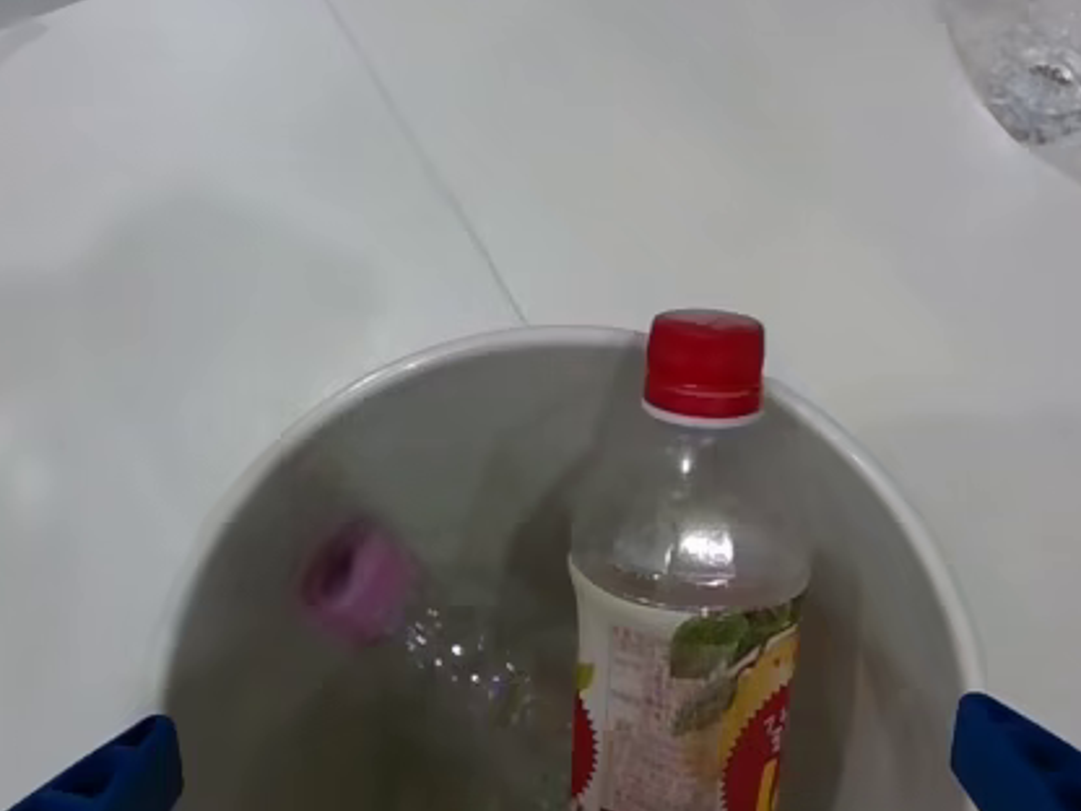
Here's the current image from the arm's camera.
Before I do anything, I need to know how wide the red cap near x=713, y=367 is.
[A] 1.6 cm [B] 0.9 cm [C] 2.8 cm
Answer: C
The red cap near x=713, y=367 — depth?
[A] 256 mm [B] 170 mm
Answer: A
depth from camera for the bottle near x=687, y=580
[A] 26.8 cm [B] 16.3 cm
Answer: A
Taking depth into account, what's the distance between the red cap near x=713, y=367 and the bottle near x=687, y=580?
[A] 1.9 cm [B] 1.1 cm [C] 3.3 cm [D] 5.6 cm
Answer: D
